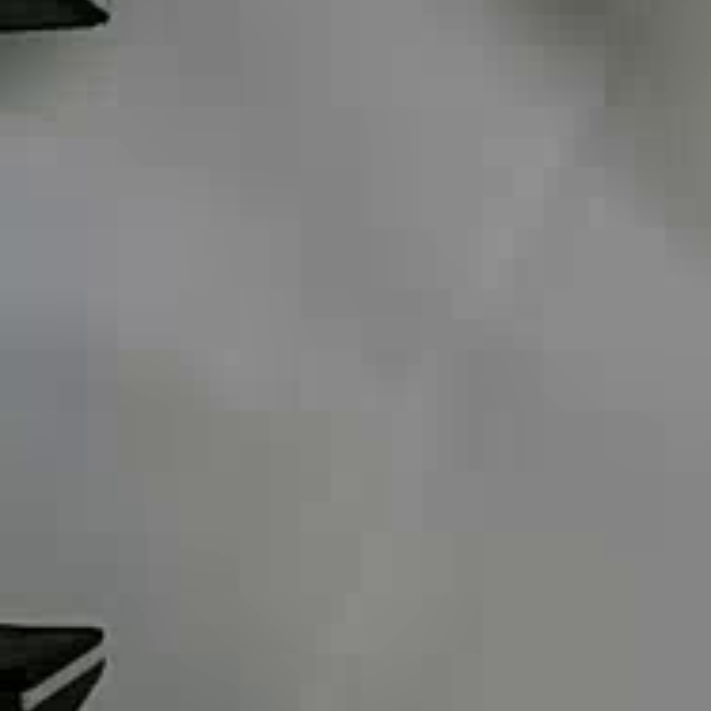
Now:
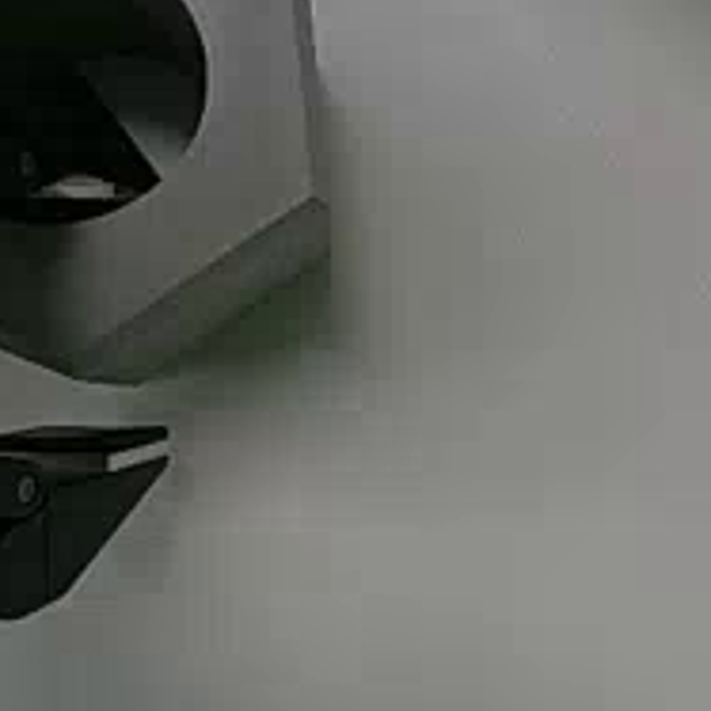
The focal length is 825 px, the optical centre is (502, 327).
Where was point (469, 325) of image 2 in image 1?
[198, 55]
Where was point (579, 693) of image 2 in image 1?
[314, 280]
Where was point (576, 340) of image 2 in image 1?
[273, 61]
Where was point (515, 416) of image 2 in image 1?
[241, 113]
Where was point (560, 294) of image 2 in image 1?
[257, 32]
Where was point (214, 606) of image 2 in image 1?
[61, 251]
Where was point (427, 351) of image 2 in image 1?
[173, 75]
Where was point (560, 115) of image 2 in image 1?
out of view
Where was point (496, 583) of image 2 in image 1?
[248, 219]
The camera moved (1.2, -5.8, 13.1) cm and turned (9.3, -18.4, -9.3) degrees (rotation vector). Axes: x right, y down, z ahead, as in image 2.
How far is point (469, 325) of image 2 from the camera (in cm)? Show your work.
Same point in image 1: (198, 55)
Lens distortion: small
Without the rotation = (198, 55) rotated by (-9.3, 18.4, 9.3) degrees = (514, 187)
Shift in y = 187 − 325 = -138 px
Pixels from centre = 187 − 327 = -140 px
Depth = (focal length × move down − pixels from centre × move ahead) ÷ shift = (825 × (-5.8) − (-140) × 13.1) ÷ (-138) = (-4785 − (-1834)) ÷ (-138) = -2951 ÷ (-138) = 21.4 cm
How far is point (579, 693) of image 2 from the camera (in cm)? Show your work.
Same point in image 1: (314, 280)
Lens distortion: small
Without the rotation = (314, 280) rotated by (-9.3, 18.4, 9.3) degrees = (581, 407)
Shift in y = 407 − 693 = -286 px
Pixels from centre = 407 − 327 = 80 px
Depth = (focal length × move down − pixels from centre × move ahead) ÷ shift = (825 × (-5.8) − 80 × 13.1) ÷ (-286) = (-4785 − 1048) ÷ (-286) = -5833 ÷ (-286) = 20.4 cm
